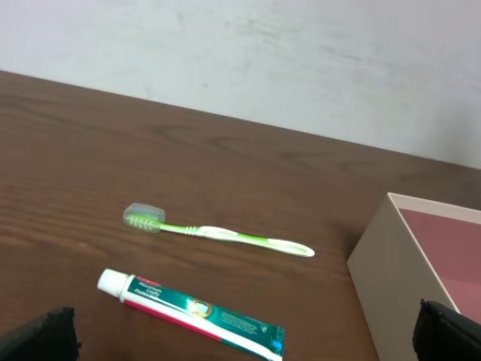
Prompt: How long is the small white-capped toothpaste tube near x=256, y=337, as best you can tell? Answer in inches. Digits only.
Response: 5.7

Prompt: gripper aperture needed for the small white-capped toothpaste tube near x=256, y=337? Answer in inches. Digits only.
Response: 0.8

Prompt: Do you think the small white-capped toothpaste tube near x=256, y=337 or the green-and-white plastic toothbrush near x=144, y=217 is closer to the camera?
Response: small white-capped toothpaste tube

